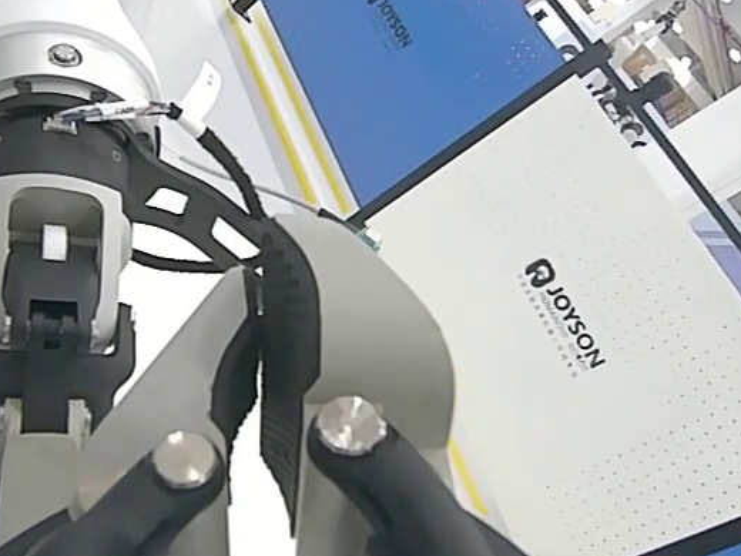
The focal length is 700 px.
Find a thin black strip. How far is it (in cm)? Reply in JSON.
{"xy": [593, 54], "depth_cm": 144.4}
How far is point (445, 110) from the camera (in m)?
1.571
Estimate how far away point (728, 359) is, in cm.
119.0
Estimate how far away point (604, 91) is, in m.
1.415
